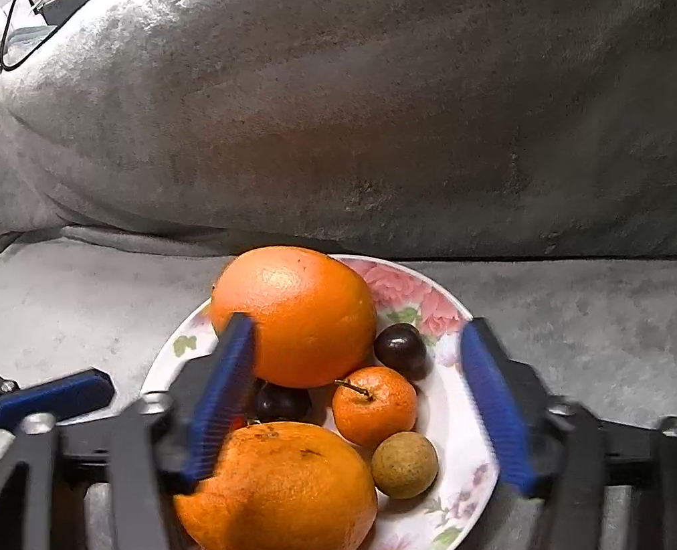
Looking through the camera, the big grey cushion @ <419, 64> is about 0.153 m away.
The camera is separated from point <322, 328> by 0.166 m.
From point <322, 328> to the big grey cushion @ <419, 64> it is 0.116 m.
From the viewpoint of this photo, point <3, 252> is 0.422 m away.
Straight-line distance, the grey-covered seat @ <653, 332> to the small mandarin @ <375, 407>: 0.148 m.
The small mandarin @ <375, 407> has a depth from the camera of 0.164 m.
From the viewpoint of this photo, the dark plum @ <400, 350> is 0.179 m away.
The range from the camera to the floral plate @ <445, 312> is 0.187 m.
